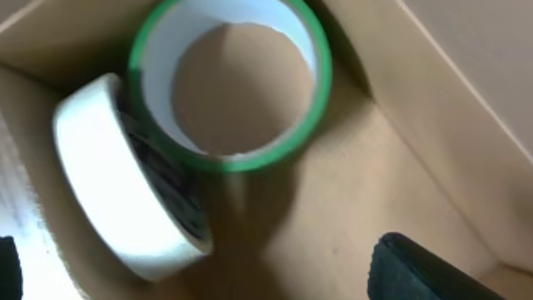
Should the camera pan left to bring the off-white adhesive tape roll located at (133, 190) to the centre of the shot?
1. yes
2. no
1
Would the centre of the photo get closer to the off-white adhesive tape roll if the off-white adhesive tape roll were nudged slightly rightward?
1. yes
2. no
1
